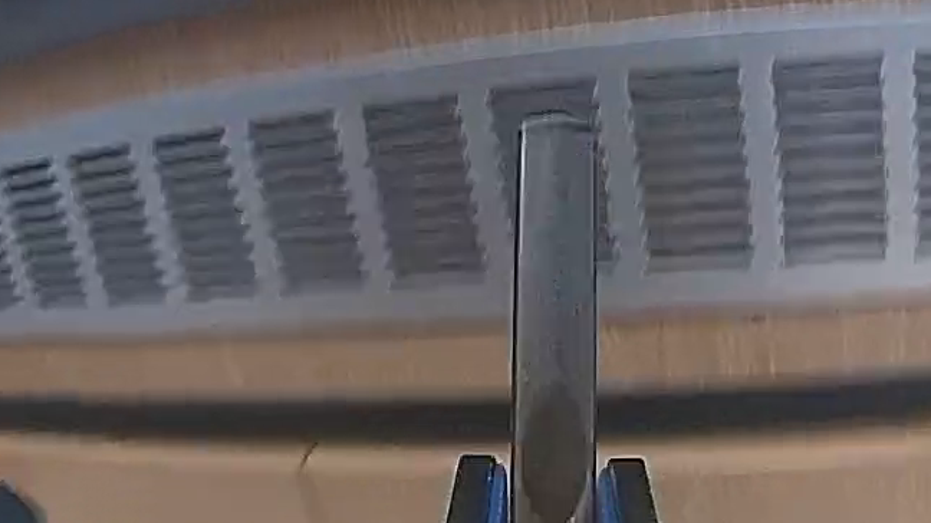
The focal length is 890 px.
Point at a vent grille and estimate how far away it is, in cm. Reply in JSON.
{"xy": [900, 147], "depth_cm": 22.0}
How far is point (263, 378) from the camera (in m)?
0.285
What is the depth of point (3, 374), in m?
0.314
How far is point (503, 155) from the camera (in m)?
0.241
